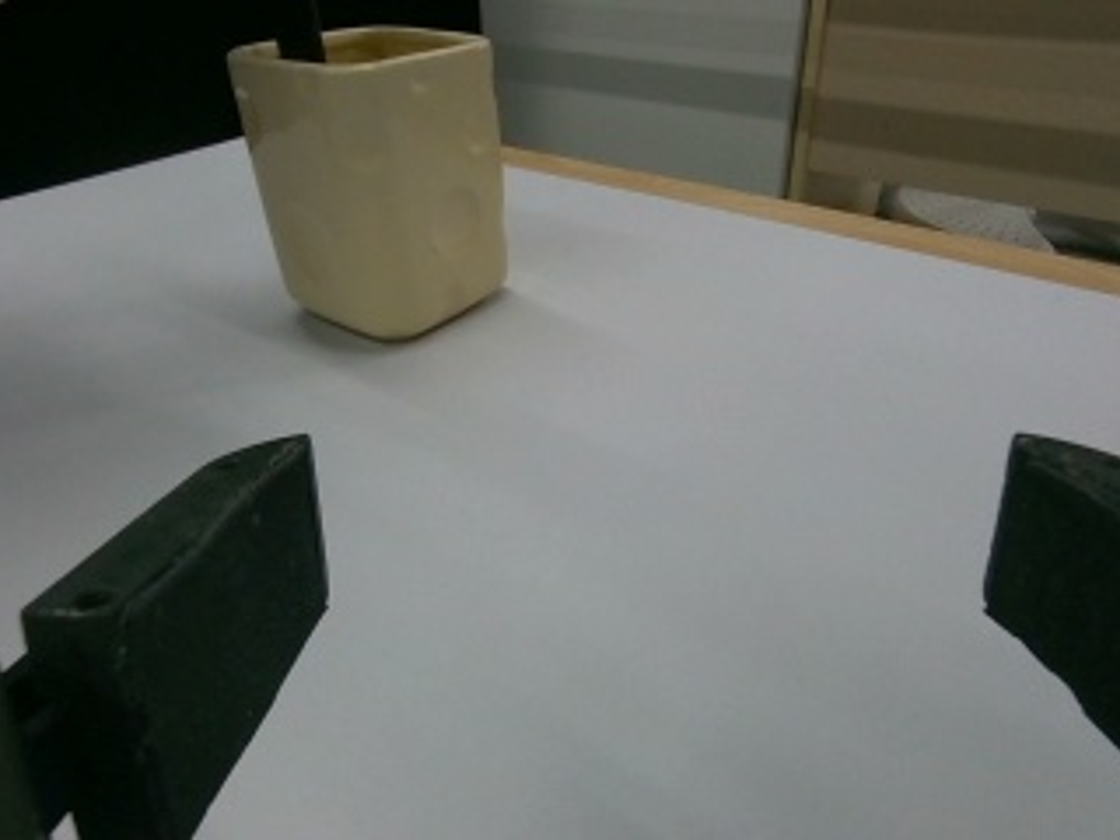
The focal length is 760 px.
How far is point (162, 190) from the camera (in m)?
0.500
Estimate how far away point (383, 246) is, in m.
0.294
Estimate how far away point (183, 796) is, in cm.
6.8
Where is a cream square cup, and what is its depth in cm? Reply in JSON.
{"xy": [372, 127], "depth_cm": 26.7}
